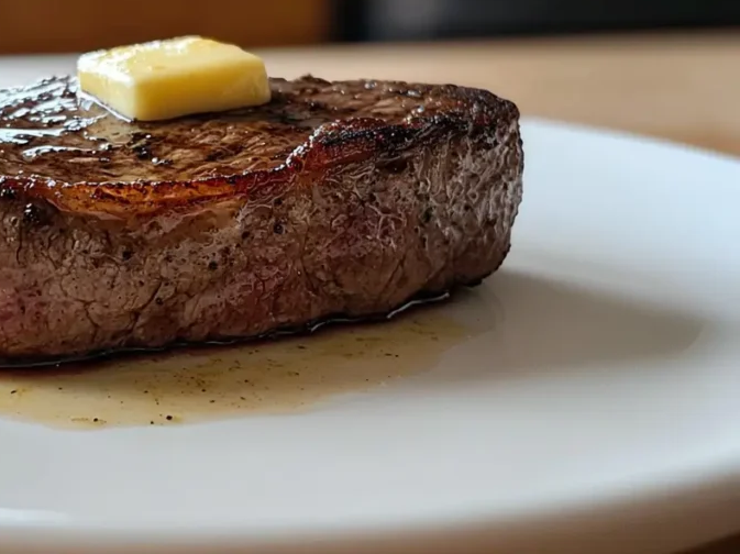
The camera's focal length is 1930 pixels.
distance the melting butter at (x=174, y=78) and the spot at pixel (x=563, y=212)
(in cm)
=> Close to 10 centimeters.
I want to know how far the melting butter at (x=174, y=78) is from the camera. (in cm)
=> It's about 36 centimeters away.
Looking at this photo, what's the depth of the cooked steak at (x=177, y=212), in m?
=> That's 0.33 meters.
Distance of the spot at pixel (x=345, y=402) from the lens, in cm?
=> The spot at pixel (x=345, y=402) sits about 31 centimeters away.
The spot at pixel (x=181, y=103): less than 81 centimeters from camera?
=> yes
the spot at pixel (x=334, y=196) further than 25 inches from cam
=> no
